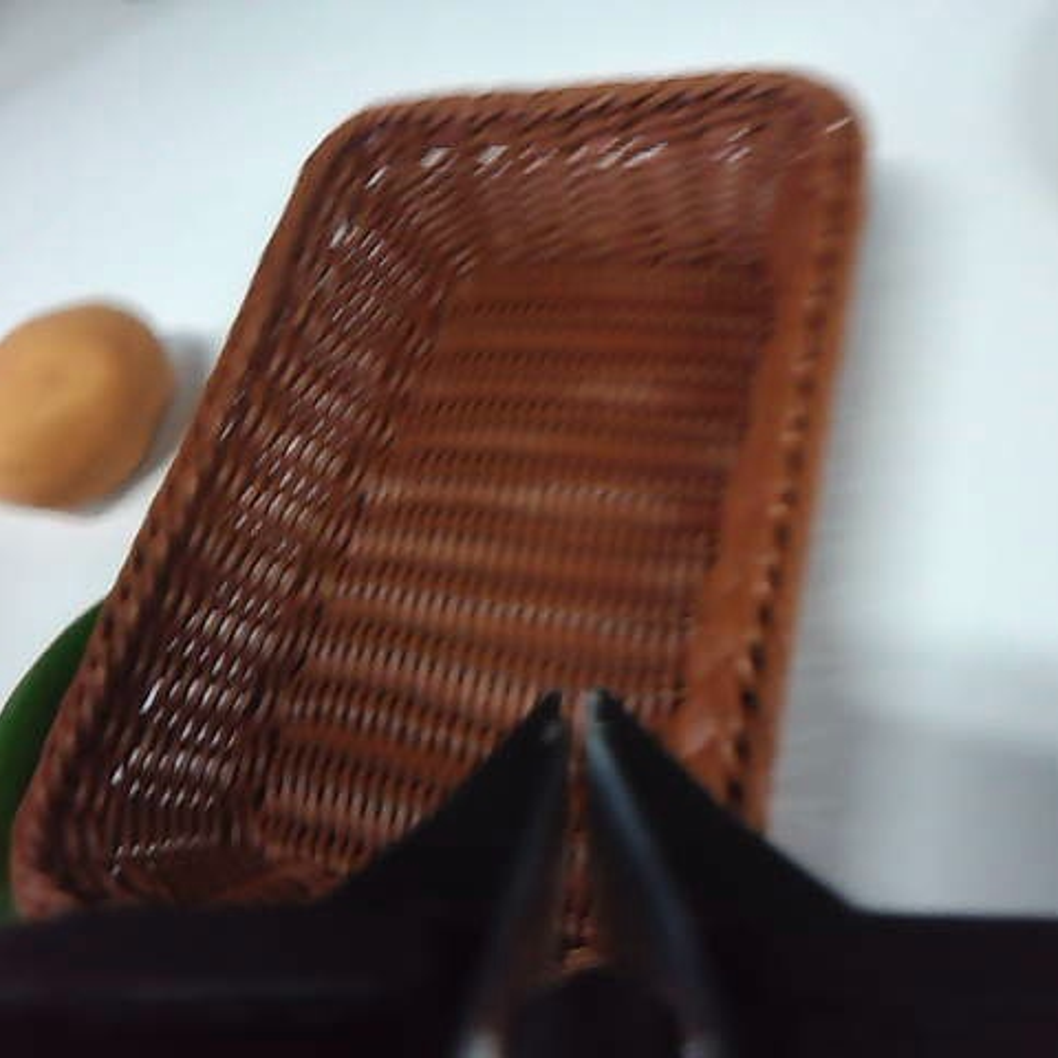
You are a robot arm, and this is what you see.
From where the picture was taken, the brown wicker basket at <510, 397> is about 35 centimeters away.
